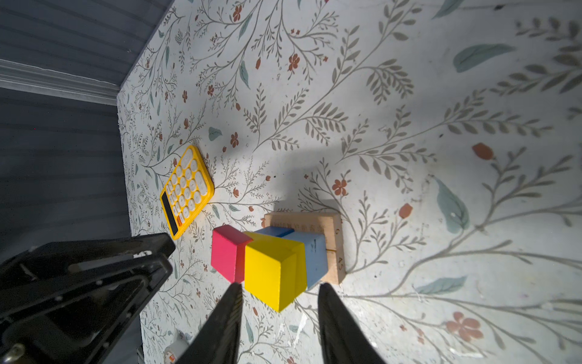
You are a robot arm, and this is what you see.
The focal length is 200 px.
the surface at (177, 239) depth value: 374 millimetres
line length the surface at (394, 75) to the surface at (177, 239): 395 millimetres
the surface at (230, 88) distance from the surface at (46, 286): 220 millimetres
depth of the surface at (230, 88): 249 millimetres
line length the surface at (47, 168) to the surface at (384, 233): 762 millimetres
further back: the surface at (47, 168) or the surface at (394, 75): the surface at (47, 168)
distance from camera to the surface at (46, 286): 101 millimetres
